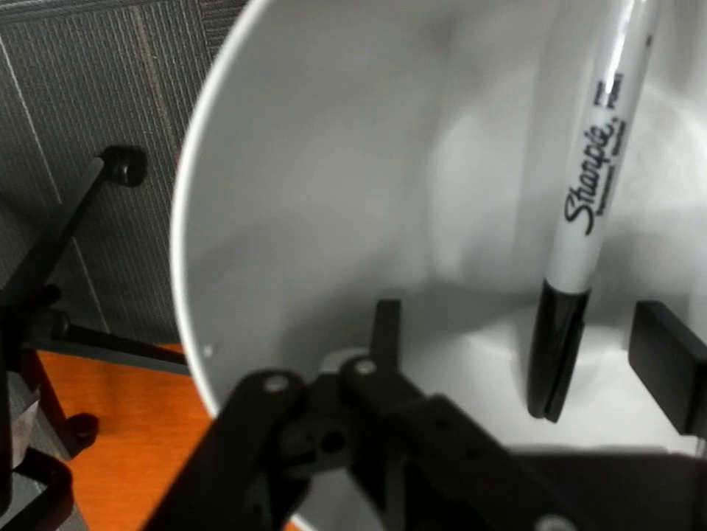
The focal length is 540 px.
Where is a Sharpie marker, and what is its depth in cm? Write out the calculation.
Position in the image: (589, 199)
Edges: (564, 201), (606, 211)
Size in pixels = sqrt((606 - 564)^2 + (211 - 201)^2) = 43 px
Actual size ≈ 1.1 cm
Distance from the camera = focal length * actual size / size in pixels = 540 * 1.1 / 43 = 13.8 cm
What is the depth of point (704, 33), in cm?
13.7
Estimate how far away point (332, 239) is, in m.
0.149
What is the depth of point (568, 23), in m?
0.143
